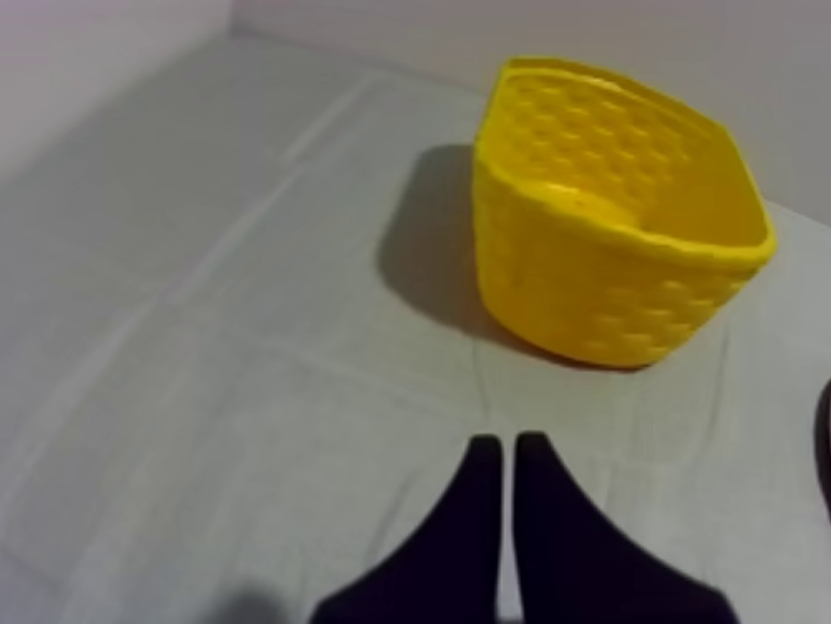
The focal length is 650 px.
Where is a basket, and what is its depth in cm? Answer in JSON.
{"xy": [657, 214], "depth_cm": 53.0}
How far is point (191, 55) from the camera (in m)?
0.61
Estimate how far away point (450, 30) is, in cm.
63.1
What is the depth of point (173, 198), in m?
0.43
